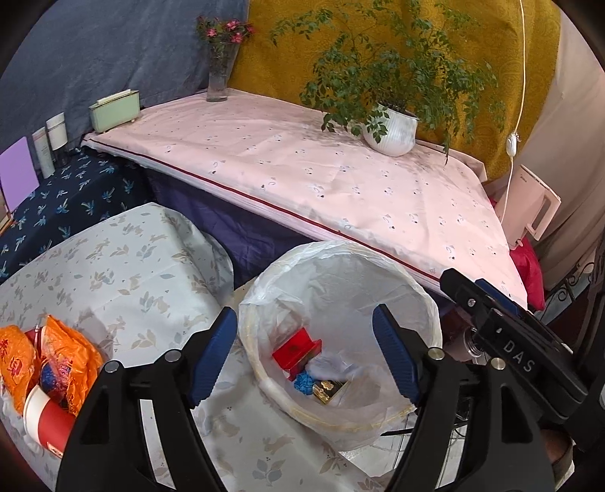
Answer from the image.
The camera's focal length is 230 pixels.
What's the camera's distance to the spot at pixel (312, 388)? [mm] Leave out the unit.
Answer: 389
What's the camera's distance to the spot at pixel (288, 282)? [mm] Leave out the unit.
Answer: 307
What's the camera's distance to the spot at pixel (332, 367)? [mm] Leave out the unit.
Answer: 423
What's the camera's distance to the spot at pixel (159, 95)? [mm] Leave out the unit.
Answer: 730
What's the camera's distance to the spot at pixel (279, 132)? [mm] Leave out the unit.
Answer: 576
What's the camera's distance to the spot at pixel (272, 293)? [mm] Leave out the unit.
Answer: 260
